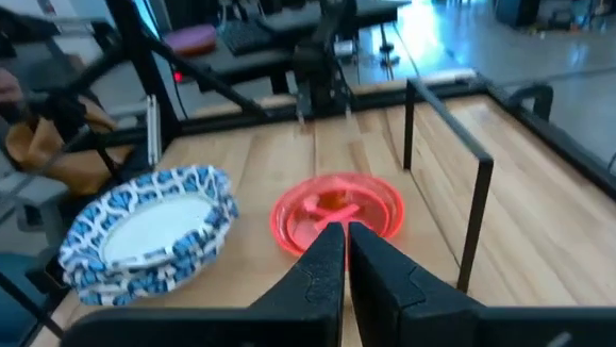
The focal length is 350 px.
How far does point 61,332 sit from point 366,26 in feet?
3.811

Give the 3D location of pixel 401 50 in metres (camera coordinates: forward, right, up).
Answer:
(1.495, 0.410, 0.537)

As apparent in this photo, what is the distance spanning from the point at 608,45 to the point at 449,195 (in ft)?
13.286

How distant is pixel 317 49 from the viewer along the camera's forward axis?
728mm

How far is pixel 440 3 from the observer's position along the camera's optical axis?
540.6 cm

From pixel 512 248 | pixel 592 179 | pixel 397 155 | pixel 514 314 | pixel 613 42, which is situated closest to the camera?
pixel 514 314

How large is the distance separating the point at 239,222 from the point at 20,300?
229mm

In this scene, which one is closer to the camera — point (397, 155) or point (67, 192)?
point (397, 155)

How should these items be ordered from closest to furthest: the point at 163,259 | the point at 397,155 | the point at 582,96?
the point at 163,259, the point at 397,155, the point at 582,96

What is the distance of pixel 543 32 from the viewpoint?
384.1 centimetres

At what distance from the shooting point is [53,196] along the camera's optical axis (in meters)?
0.996

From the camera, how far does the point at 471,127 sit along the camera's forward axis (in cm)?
65.8

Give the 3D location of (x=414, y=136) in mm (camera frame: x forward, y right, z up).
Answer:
(660, 206, 71)

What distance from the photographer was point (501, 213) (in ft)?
1.485

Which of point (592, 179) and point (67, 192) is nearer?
point (592, 179)

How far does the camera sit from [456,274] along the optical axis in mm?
328

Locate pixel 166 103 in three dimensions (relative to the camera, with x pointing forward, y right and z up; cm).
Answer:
(79.7, -32.5, 16.0)

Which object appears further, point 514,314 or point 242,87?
point 242,87

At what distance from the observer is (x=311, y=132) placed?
2.443 ft

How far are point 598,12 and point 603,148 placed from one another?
2.846 metres

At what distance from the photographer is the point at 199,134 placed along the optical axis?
834 millimetres

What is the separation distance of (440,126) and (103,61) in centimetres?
74.0

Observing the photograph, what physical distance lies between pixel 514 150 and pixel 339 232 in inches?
23.04
